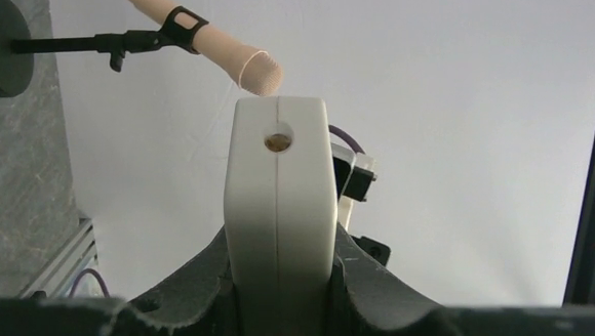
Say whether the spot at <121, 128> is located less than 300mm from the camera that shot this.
No.
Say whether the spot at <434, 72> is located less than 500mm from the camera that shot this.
No.
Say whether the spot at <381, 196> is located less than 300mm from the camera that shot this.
No.
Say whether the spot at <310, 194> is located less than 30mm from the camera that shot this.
No.
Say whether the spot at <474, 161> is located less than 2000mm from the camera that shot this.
Yes.
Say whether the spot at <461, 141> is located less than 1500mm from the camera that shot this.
Yes.
